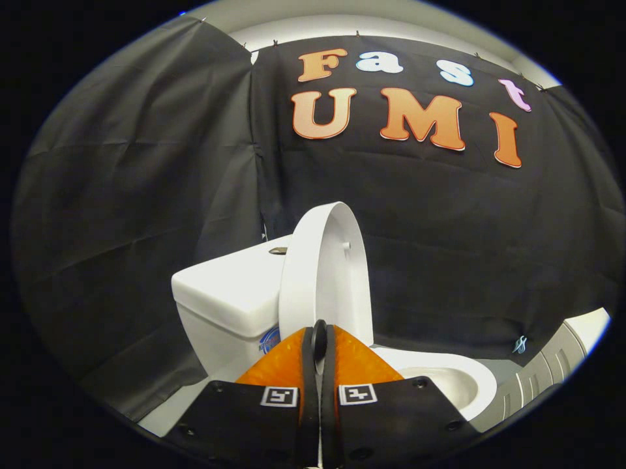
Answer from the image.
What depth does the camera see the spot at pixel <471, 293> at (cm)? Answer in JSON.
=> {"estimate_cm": 83.1}
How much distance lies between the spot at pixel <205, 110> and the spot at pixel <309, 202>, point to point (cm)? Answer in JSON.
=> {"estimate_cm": 78.4}
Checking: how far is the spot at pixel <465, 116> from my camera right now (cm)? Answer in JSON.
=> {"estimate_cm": 68.6}
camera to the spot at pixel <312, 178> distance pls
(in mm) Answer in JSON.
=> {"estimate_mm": 1068}
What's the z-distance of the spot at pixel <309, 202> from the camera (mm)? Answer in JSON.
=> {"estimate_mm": 1100}
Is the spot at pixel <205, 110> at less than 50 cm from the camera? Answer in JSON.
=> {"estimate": false}
